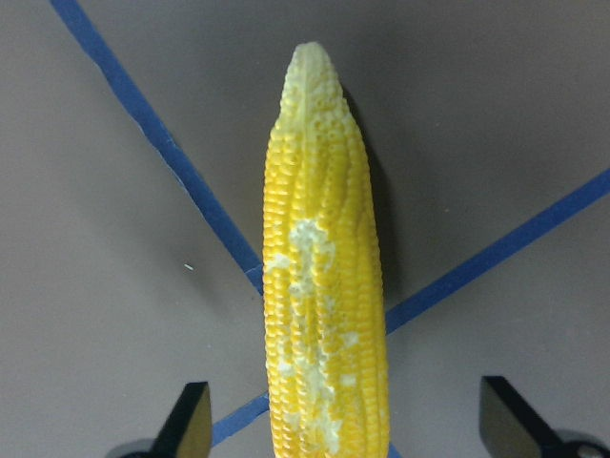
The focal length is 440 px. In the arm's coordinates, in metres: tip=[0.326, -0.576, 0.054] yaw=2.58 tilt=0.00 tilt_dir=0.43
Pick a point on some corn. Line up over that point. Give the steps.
Corn: at (325, 328)
Going straight down, the gripper lands at: (340, 381)
Error right in the picture ≈ -0.005 m
Error up in the picture ≈ 0.021 m
Picture right, in the arm's axes = (cos(yaw), sin(yaw)) = (cos(2.58), sin(2.58)) = (-0.846, 0.533)
Picture up, in the arm's axes = (-sin(yaw), cos(yaw)) = (-0.533, -0.846)
Move = error right × picture right + error up × picture up = -0.005 × (-0.846, 0.533) + 0.021 × (-0.533, -0.846) = (-0.007, -0.020) m
New position = tip + move = (0.326, -0.576) + (-0.007, -0.020) = (0.319, -0.596) m
Length of the move = √((-0.007)² + (-0.020)²) = 0.021 m
Lined up before the move (within 0.02 m)? 0.021 ≥ 0.02, so no
